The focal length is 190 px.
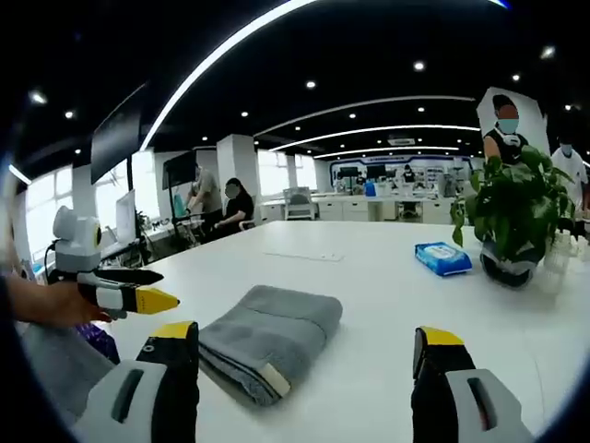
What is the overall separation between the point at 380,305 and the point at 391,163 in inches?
235.90

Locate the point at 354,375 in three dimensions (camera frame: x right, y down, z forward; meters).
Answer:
(0.062, 0.168, 0.185)

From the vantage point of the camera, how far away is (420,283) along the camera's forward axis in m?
0.36

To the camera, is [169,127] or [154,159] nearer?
[169,127]

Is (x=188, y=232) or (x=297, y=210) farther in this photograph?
(x=297, y=210)

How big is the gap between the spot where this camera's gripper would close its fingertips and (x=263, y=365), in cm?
9.5

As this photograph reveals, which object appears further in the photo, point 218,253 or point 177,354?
point 218,253

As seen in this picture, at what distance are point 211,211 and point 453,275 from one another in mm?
2575

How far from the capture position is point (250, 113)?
3.16 metres

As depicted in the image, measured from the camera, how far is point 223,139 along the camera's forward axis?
3664mm

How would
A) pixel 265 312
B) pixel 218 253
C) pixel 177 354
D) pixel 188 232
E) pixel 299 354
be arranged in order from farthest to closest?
1. pixel 188 232
2. pixel 218 253
3. pixel 265 312
4. pixel 299 354
5. pixel 177 354

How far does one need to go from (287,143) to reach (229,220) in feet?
12.12

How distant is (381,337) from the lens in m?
0.24

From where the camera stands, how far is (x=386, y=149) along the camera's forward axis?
5.11 metres

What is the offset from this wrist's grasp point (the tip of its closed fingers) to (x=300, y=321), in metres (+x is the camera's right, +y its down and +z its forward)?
(-0.014, 0.058, 0.111)

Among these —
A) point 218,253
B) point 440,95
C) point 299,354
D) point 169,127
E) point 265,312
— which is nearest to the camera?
point 299,354

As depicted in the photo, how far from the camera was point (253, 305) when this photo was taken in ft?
0.97

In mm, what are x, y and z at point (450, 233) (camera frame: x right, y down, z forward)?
(640, -8, 672)

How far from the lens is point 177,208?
5.322ft

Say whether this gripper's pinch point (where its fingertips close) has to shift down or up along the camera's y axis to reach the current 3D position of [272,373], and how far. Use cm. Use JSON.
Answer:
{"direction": "down", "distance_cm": 8.1}

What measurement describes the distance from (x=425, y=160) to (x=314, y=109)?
3.82 meters

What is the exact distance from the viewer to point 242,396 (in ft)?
0.53

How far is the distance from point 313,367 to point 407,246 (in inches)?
21.56

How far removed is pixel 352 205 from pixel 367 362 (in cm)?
259.4

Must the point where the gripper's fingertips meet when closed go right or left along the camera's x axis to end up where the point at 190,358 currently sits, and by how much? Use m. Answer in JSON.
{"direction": "left", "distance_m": 0.062}

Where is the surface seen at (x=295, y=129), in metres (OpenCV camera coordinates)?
(-0.200, -2.699, 4.420)

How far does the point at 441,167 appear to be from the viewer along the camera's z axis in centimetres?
462.8
